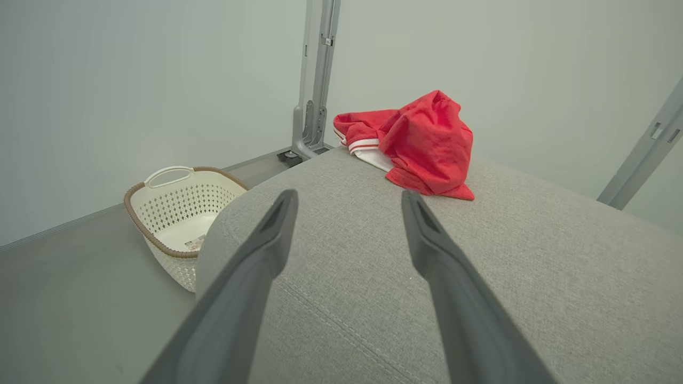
<question>Where along the depth axis is the spot at pixel (302, 244), counting from the camera? No need to be exact.</question>
<answer>28 cm.</answer>
<question>what's the gap in depth from the spot at pixel (353, 321) to the spot at pixel (335, 188)
No need to be exact.</question>
<answer>14 cm.</answer>
<question>What is the depth value of the spot at pixel (600, 126)? No need to be exact.</question>
<answer>64 cm.</answer>
<question>depth from camera for the spot at pixel (153, 224)
No need to be exact.</question>
<answer>68 cm.</answer>
<question>How much distance lies between the spot at pixel (335, 188) and the spot at pixel (326, 172), point to point? No need to be exact.</question>
<answer>5 cm.</answer>
<question>please estimate depth for the spot at pixel (326, 172)
No need to be exact.</question>
<answer>40 cm.</answer>
<question>What is the direct line distance between the spot at pixel (600, 126) and the spot at pixel (272, 84)? No need to be exact.</question>
<answer>95 cm.</answer>
<question>Give me the depth of the spot at pixel (272, 84). No need to be exact.</question>
<answer>87 cm.</answer>
